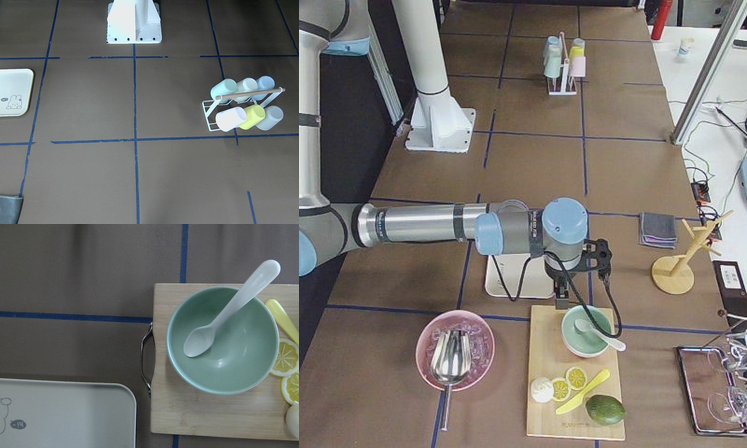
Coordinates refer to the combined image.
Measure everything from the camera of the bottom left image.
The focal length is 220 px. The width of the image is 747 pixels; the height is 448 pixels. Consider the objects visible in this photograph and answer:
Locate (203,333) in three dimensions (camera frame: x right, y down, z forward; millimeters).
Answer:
(74, -3, 301)

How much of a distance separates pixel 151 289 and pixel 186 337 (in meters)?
0.11

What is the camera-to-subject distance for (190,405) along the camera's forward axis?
33.8 centimetres

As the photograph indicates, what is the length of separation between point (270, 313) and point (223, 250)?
0.15 meters

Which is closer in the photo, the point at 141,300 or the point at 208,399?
the point at 208,399

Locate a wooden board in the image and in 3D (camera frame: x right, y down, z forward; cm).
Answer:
(163,410), at (2.1, 11.8, 34.0)

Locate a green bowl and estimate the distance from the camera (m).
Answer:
(223, 346), 0.317 m

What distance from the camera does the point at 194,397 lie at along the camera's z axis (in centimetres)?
33.8

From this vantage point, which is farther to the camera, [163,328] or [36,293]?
[36,293]

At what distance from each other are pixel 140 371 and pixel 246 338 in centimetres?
17.1

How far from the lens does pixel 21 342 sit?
0.38 metres

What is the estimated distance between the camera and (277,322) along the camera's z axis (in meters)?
0.34

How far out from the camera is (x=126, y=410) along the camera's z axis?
0.36 metres

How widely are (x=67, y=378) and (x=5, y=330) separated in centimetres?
14.1

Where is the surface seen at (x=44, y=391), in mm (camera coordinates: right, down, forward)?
(-180, 96, 368)

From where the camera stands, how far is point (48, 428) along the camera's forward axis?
36.5cm

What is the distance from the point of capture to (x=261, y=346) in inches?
11.07

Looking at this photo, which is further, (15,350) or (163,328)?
(15,350)

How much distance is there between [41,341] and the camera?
1.223 feet
